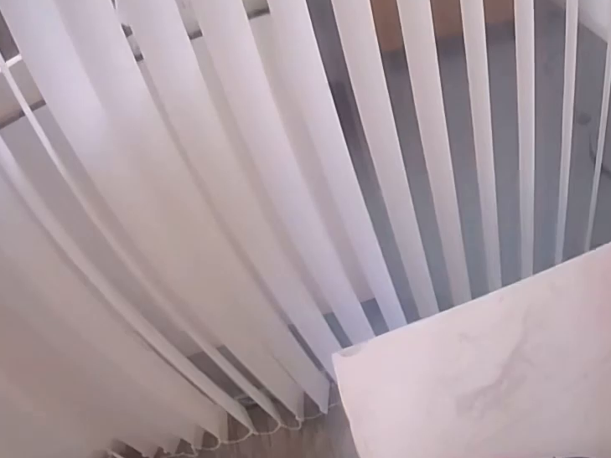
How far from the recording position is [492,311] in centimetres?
51.7

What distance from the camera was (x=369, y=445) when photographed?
484mm

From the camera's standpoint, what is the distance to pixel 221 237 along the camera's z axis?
2.849 feet

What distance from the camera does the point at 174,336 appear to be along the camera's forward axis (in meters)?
1.119

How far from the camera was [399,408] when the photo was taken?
0.498 metres

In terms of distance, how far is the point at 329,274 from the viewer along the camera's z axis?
98.2cm

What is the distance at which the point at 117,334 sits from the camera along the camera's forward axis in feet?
3.241

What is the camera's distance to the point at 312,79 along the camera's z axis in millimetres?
704

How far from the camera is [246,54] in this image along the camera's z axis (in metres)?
0.646
